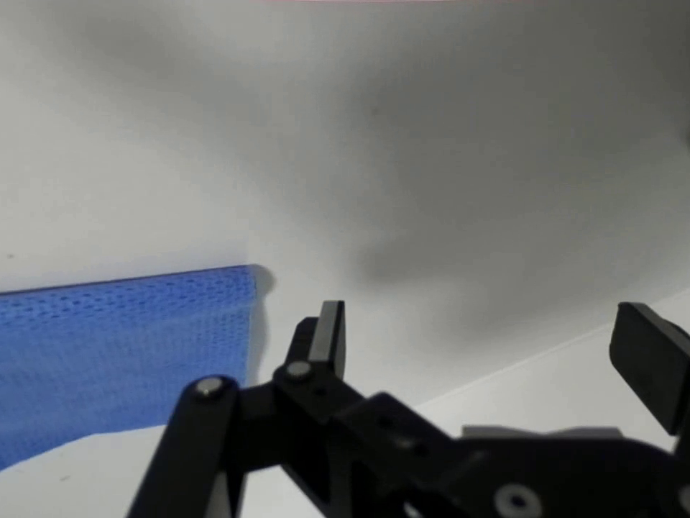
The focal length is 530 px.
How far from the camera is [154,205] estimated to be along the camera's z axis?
190mm

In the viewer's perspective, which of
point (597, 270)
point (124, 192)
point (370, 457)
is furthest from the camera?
point (597, 270)

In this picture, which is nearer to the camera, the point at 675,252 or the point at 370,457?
the point at 370,457

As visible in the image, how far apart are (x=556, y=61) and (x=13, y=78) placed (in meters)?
0.172

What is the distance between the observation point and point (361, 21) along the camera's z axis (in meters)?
0.155

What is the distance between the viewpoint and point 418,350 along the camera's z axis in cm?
37.6

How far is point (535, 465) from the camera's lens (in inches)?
3.51

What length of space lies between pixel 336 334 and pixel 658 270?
37.4 cm

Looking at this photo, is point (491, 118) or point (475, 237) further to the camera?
point (475, 237)

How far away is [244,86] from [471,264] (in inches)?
7.05

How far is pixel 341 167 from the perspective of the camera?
7.94 inches

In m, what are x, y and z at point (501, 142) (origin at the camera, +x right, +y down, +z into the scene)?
(0.066, -0.049, 0.219)

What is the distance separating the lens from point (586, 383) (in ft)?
1.503

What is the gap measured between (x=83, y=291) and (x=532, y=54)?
0.182 m

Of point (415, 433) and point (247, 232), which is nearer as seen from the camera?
point (415, 433)

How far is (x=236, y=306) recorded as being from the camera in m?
0.238

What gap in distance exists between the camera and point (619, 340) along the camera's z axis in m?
0.156

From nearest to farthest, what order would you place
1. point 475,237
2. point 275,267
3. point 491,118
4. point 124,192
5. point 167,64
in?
1. point 167,64
2. point 124,192
3. point 491,118
4. point 275,267
5. point 475,237

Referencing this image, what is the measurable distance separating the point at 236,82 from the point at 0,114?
0.062 metres

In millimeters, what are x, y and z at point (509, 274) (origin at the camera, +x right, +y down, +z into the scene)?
(104, 10, 325)

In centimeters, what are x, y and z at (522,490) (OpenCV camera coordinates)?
(2.6, 3.4, 7.5)

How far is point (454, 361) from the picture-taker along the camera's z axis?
0.419 metres

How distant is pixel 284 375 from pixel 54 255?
0.402ft
